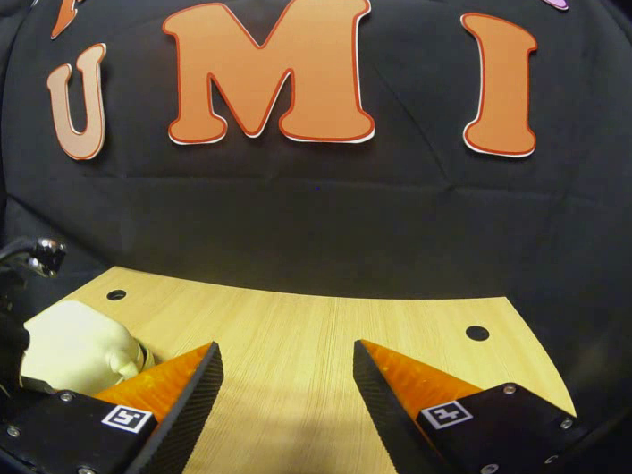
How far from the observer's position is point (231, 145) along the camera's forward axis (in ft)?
1.463

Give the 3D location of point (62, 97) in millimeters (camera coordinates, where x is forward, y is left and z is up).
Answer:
(399, 593, 376)

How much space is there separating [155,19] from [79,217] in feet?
1.942

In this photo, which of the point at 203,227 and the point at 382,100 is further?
the point at 203,227

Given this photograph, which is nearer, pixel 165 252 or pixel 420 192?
pixel 420 192

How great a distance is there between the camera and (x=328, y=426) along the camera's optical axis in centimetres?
32.0

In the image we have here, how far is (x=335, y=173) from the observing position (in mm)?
455

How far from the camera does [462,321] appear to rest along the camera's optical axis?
524 mm

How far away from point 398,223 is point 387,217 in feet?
0.078

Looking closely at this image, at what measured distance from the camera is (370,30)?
325 millimetres

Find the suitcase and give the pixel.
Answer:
[78, 352]

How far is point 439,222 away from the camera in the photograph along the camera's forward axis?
0.485 meters

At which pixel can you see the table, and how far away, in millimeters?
[288,428], 311 millimeters

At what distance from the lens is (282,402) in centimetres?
36.0

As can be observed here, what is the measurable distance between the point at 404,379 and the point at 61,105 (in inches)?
32.40

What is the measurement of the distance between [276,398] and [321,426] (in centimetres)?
8.6

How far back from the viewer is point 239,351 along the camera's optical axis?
46.1 cm

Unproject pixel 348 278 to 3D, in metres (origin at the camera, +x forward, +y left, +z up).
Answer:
(0.585, -0.067, -0.097)

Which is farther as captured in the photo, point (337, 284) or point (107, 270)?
point (107, 270)
